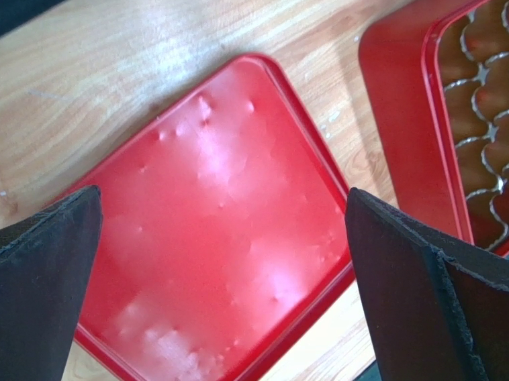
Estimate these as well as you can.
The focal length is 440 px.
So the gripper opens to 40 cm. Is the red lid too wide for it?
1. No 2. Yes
1.
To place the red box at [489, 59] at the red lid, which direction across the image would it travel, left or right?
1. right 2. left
2.
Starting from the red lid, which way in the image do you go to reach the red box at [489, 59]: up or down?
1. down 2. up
2.
